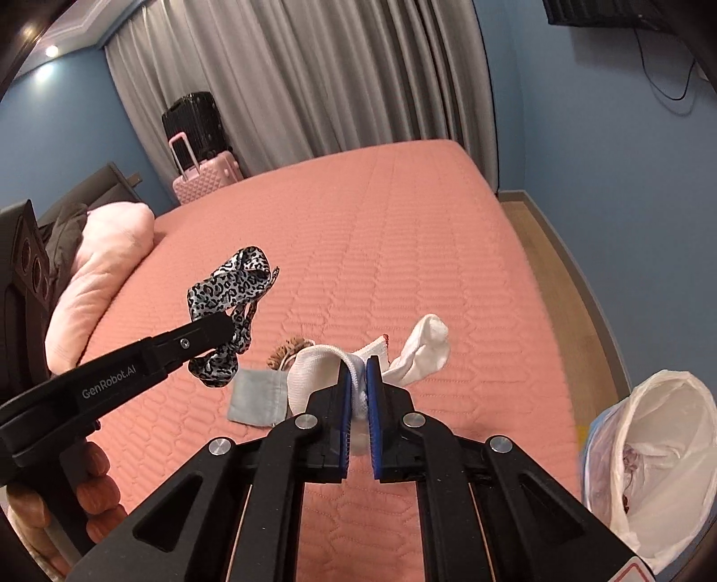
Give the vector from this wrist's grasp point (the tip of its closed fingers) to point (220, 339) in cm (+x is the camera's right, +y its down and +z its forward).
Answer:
(-8.0, -1.5, 1.3)

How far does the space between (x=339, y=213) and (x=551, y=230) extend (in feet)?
3.50

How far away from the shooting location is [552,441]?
19.7cm

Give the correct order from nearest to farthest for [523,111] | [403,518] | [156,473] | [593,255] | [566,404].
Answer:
[403,518] → [566,404] → [156,473] → [593,255] → [523,111]

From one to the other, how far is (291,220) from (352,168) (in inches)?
13.72

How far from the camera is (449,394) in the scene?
10.46 inches

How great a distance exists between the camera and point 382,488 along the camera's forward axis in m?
0.21

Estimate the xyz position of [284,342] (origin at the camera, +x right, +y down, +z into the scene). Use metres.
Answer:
(-0.104, 0.058, 0.374)

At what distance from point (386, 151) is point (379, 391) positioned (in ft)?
3.42

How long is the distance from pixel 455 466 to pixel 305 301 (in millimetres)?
381

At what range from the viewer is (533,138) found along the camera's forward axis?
1027mm

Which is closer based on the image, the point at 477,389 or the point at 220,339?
the point at 220,339

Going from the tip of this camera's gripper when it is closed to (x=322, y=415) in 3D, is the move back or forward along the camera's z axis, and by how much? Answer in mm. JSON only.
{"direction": "back", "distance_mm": 44}

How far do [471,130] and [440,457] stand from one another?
160.5 cm

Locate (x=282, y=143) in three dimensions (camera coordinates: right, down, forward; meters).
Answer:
(-0.452, -0.923, 1.396)

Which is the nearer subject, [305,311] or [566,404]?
[566,404]

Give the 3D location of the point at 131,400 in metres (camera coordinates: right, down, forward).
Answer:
(-0.420, 0.185, 0.355)

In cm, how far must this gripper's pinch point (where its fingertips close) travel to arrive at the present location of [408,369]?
2.7

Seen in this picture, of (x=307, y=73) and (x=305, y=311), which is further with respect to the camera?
(x=307, y=73)

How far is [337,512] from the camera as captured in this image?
203 mm

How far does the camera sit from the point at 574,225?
84.4cm

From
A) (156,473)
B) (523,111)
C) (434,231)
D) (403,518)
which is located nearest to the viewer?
(403,518)

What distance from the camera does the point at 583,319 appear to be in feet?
2.53

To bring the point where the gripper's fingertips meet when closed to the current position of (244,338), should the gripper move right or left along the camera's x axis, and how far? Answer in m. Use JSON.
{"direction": "left", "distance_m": 0.074}

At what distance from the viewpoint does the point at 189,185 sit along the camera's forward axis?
138.3 centimetres

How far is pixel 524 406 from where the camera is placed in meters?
0.23

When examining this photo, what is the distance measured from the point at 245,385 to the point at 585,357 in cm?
96.7
